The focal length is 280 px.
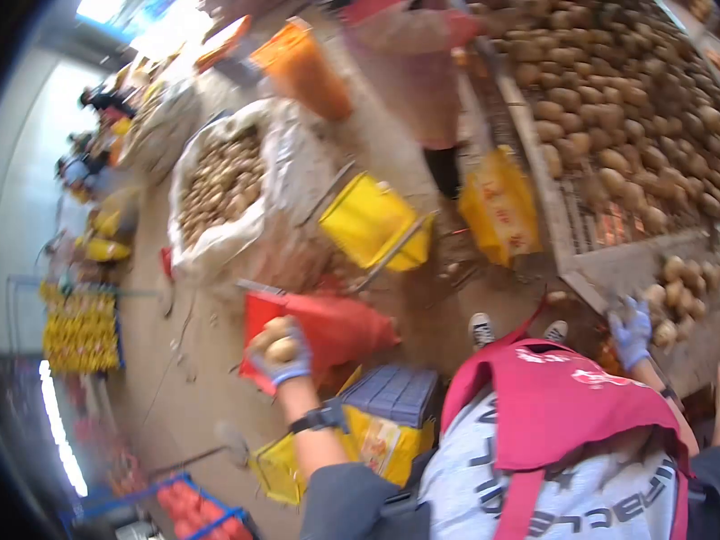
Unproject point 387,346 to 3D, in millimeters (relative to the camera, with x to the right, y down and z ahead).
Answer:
(131, 370, 1306)

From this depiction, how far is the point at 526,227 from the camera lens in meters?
0.807

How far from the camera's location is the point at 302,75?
1.237 metres

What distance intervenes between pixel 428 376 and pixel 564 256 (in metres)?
0.886

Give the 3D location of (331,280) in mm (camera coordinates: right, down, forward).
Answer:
(-151, 58, 1481)

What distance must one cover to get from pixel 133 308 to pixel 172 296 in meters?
0.620

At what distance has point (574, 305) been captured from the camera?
0.913m

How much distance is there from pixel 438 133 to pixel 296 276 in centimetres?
90.5

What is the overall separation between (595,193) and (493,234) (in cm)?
57.0

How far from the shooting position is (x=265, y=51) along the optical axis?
3.344ft

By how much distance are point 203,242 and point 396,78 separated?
1.079 metres

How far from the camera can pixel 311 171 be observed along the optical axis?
1.265 meters

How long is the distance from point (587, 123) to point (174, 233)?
2.103 meters

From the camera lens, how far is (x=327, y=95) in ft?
4.854

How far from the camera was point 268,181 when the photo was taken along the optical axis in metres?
1.041

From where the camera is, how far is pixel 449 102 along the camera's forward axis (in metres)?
0.680

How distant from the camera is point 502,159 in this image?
0.785 m

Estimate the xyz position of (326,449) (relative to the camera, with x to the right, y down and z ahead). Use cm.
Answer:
(-6.1, 28.8, 37.7)
